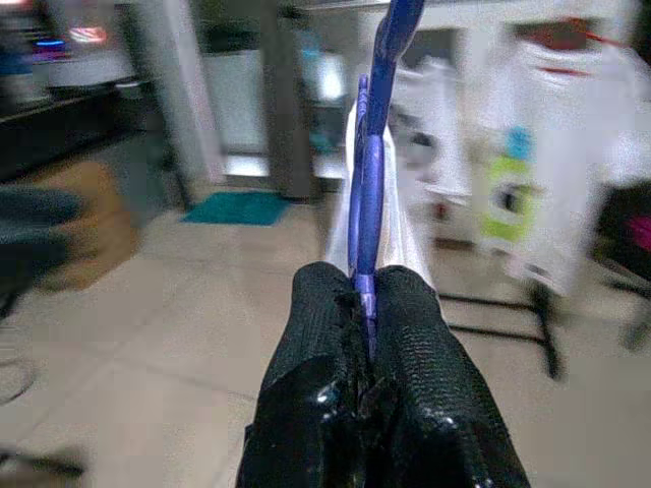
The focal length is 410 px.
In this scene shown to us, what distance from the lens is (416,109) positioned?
2.964 ft

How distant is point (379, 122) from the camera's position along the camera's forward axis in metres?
0.091

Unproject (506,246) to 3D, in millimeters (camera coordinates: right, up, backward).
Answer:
(457, -22, -1047)

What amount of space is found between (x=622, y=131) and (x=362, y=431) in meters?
0.952

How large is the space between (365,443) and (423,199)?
90.7 cm

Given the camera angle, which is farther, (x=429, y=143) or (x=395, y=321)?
(x=429, y=143)

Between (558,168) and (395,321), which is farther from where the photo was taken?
(558,168)

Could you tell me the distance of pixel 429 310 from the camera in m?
0.077

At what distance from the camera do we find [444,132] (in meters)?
0.858

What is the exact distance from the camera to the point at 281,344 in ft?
0.232

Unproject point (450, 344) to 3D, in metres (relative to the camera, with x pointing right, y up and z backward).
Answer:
(0.020, -0.018, -0.068)

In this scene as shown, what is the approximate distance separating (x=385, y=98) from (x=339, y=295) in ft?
0.143

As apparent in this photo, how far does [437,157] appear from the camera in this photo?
34.65 inches

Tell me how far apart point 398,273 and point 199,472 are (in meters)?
0.991

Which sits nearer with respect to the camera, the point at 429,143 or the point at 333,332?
the point at 333,332

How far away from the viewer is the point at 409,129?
3.058 ft

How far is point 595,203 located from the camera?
0.880m

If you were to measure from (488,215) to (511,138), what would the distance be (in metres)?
0.203

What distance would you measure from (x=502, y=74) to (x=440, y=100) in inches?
8.63

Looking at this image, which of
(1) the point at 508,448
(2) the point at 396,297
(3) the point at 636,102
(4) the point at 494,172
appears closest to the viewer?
(1) the point at 508,448

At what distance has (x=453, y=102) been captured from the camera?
0.836m

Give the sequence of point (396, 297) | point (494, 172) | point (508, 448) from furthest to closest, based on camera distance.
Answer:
point (494, 172), point (396, 297), point (508, 448)

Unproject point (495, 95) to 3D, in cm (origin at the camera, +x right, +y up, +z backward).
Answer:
(39.9, 33.8, -96.8)
